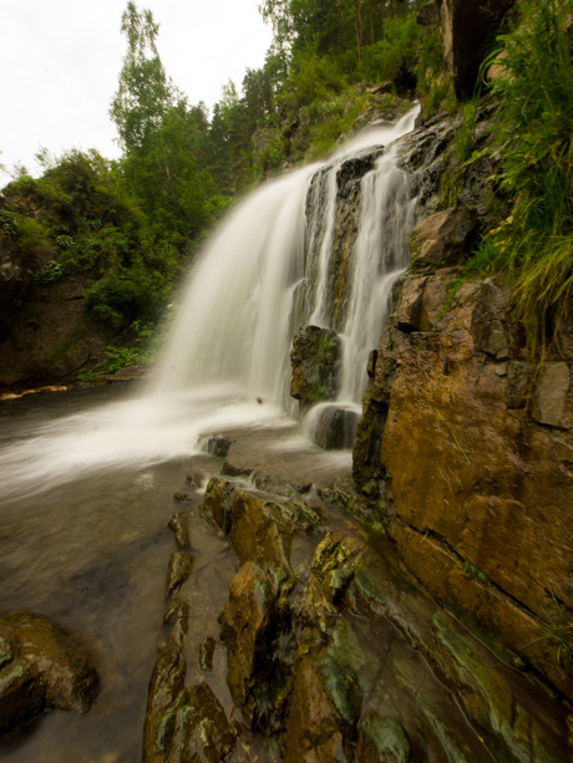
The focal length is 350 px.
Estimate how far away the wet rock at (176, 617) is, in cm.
254.7
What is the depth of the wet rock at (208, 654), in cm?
223.6
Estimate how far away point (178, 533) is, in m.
3.521
